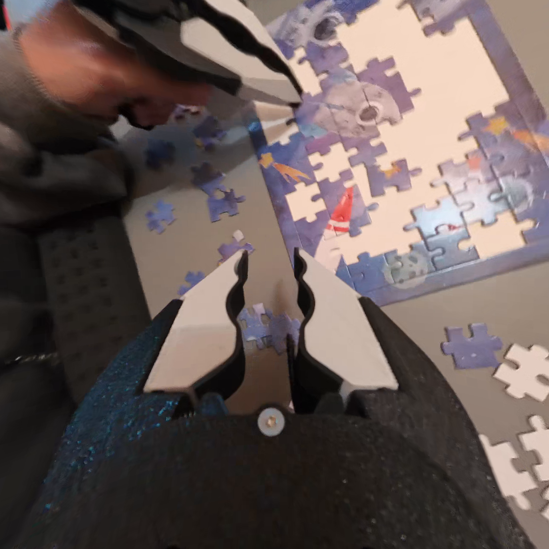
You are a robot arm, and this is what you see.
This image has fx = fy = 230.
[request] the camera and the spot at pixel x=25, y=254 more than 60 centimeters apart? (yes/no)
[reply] No
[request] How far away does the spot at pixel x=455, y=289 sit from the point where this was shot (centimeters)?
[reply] Its depth is about 18.0 centimeters.
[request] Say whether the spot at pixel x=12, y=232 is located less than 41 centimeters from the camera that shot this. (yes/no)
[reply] Yes
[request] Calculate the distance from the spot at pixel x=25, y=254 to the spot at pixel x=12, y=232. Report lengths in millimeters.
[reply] About 24 millimeters.
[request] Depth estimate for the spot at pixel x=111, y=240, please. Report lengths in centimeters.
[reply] About 25.3 centimeters from the camera.
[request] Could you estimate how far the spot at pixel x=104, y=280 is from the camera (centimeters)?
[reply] 24.4 centimeters, roughly.
